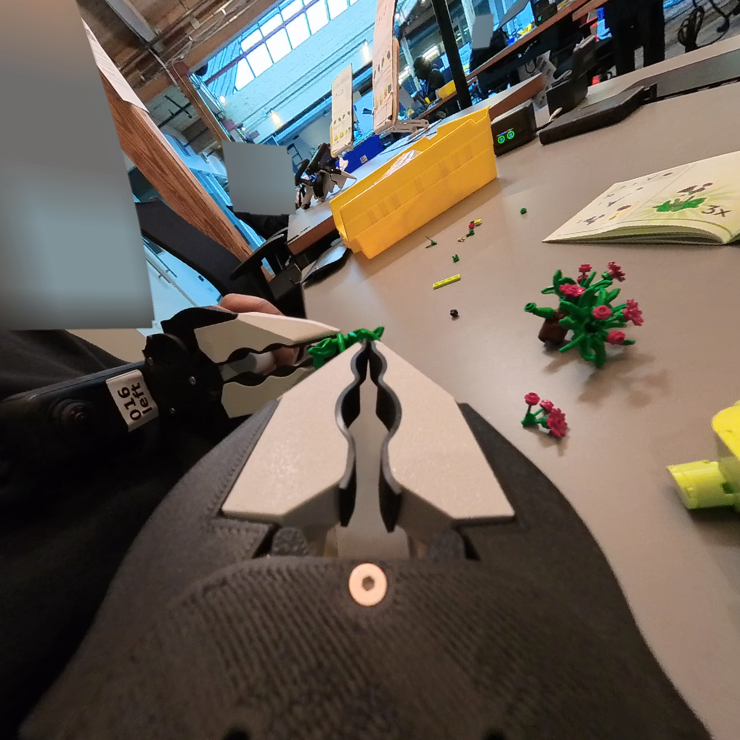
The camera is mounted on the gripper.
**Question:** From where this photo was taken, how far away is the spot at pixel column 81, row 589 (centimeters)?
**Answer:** ~14.9 cm.

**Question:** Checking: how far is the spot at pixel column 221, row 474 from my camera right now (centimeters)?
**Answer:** ~7.2 cm.

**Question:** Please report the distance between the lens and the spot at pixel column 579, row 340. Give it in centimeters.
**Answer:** ~17.4 cm.

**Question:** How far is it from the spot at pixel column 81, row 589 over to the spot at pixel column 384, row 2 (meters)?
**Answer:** ~1.768 m.

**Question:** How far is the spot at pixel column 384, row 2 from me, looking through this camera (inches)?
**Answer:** ~44.8 in.

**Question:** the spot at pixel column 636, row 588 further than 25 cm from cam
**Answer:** No.

